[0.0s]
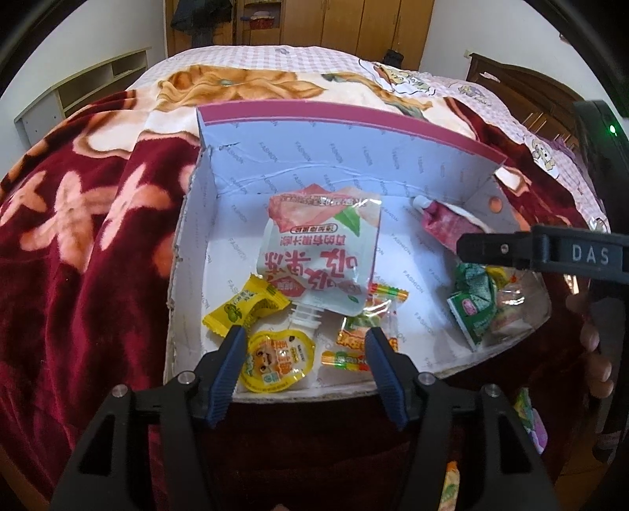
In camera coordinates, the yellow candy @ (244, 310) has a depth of 13.5 cm.
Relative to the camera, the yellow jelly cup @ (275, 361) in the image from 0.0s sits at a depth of 12.3 cm.
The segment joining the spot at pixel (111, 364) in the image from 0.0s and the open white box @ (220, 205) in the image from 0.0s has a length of 15.4 cm.
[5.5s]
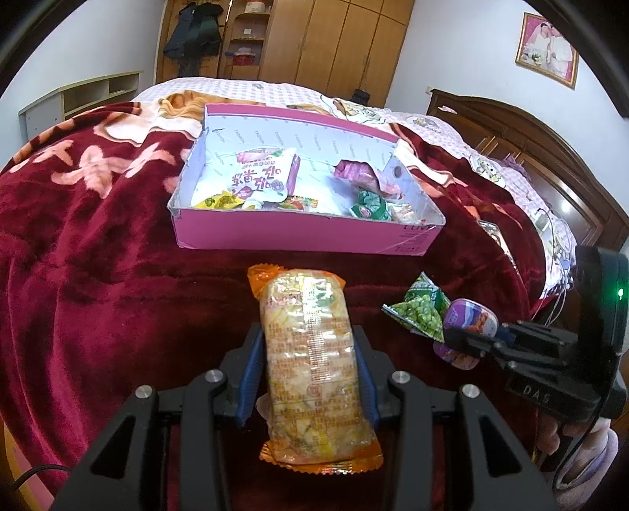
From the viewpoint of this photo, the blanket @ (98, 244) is 15.8 cm away.
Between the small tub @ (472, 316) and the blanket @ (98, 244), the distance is 32.0 cm.
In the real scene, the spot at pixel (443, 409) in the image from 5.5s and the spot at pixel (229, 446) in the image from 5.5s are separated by 10.9 cm, point to point.
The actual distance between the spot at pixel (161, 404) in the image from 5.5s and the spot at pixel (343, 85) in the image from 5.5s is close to 316.4 cm.
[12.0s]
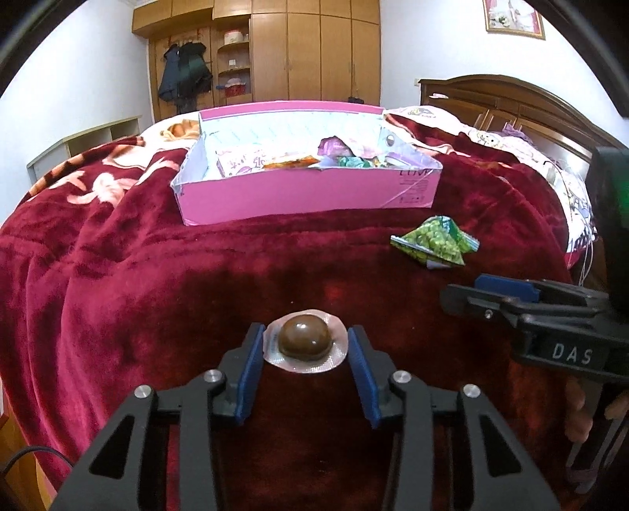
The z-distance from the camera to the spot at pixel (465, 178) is 24.8 cm.
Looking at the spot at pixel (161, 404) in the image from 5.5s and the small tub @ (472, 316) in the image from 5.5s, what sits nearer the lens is the spot at pixel (161, 404) in the image from 5.5s.
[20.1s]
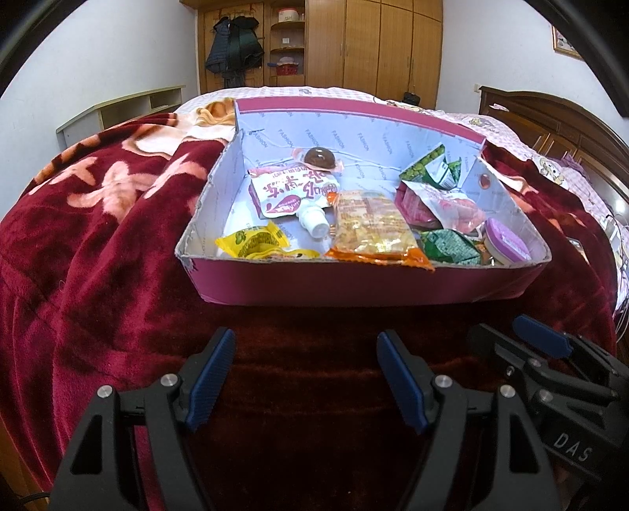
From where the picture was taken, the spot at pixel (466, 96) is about 155.4 cm away.
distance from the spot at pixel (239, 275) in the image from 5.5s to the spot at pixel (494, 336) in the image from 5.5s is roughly 21.3 cm
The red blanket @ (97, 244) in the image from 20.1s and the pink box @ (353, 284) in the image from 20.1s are 22.4 cm apart.
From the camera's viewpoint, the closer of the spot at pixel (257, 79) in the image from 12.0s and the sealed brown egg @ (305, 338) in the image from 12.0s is the sealed brown egg @ (305, 338) in the image from 12.0s.
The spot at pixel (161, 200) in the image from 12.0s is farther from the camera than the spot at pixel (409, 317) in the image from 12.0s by 9.2 cm.
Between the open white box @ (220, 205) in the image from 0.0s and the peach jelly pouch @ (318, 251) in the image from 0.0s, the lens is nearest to the peach jelly pouch.
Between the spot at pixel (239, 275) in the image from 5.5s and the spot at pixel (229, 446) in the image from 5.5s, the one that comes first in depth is the spot at pixel (229, 446) in the image from 5.5s.
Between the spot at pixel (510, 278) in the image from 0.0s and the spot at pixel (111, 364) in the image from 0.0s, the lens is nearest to the spot at pixel (111, 364) in the image from 0.0s.
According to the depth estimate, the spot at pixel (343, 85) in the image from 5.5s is 224.4 cm from the camera.
